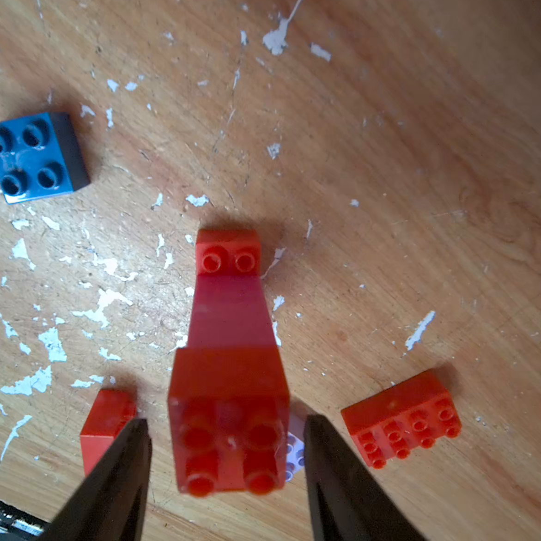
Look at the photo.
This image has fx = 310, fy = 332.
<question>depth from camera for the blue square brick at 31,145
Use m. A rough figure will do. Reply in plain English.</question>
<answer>Its depth is about 0.13 metres.</answer>
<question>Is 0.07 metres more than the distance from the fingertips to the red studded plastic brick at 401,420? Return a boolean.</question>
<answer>False</answer>
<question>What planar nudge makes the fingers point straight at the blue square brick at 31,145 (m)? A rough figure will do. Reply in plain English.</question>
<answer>0.08 metres to the left and 0.07 metres up, then it's aligned.</answer>
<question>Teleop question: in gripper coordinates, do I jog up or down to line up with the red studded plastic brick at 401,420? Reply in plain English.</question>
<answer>To aim directly at the red studded plastic brick at 401,420, the end effector must shift, in its own frame, down.</answer>
